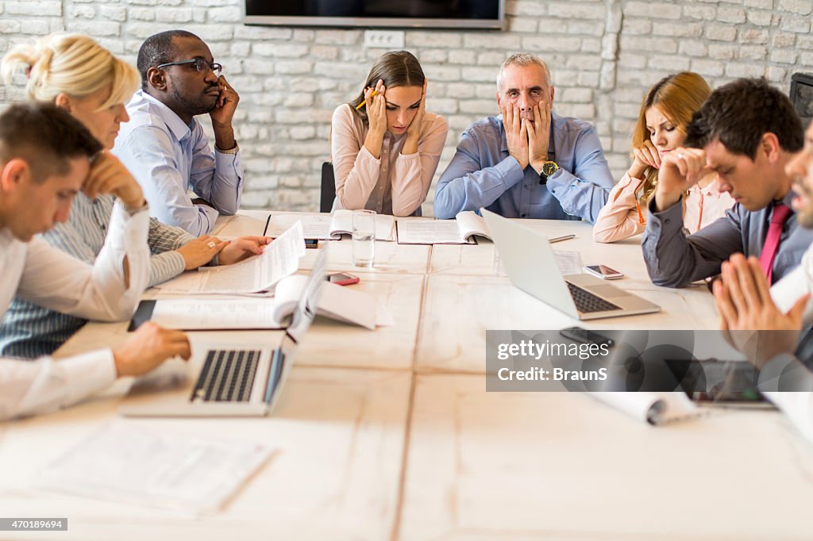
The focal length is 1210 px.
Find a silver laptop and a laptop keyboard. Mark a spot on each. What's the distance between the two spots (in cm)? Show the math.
Silver laptop: at (228, 370), depth ≈ 186.9 cm
Laptop keyboard: at (226, 376), depth ≈ 185.2 cm
Offset across the image ≈ 0.9 cm
Depth offset = 186.9 − 185.2 = 1.7 cm
Distance = √(offset across the image² + depth offset²) = √(0.9² + 1.7²) = 1.9 cm
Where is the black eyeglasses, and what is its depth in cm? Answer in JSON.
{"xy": [198, 65], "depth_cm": 289.2}
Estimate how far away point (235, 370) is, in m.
1.865
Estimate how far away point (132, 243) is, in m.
2.152
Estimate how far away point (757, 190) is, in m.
2.225
